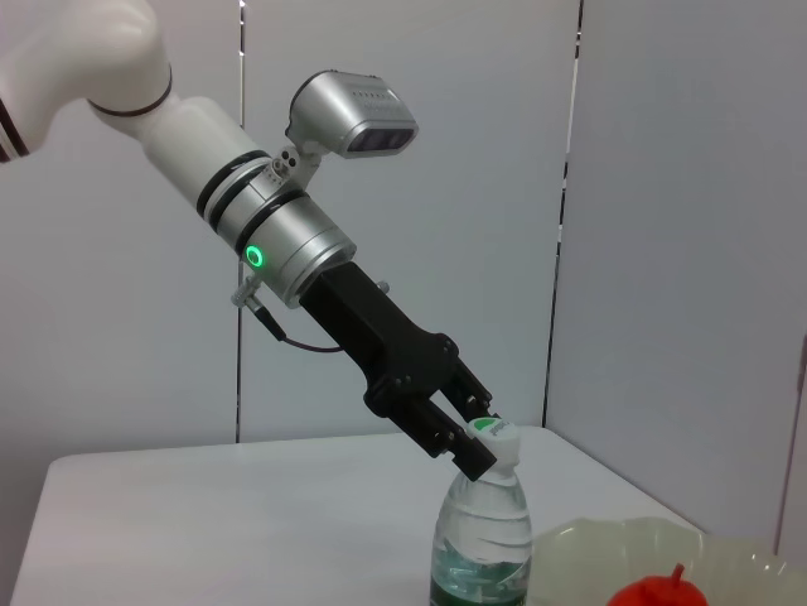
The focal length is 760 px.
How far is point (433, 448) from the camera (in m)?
0.44
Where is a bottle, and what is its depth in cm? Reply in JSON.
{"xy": [483, 535], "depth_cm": 45.2}
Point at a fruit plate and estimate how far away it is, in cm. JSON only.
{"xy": [586, 558], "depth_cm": 59.6}
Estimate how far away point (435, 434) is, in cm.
43.7
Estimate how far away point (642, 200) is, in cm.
82.8
